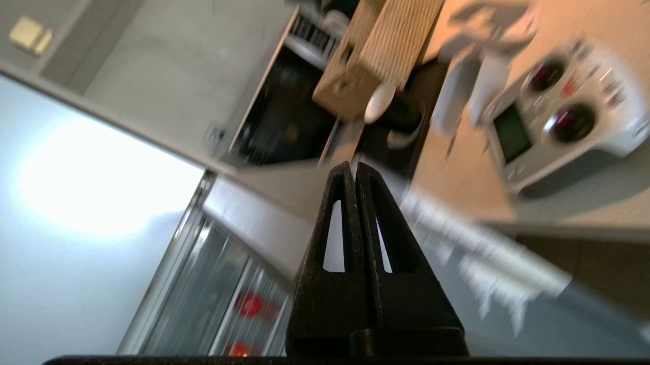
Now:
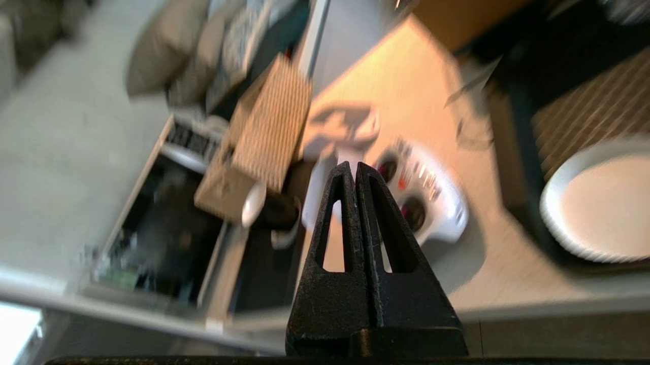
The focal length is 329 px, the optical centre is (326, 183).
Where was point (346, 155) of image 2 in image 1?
[489, 58]
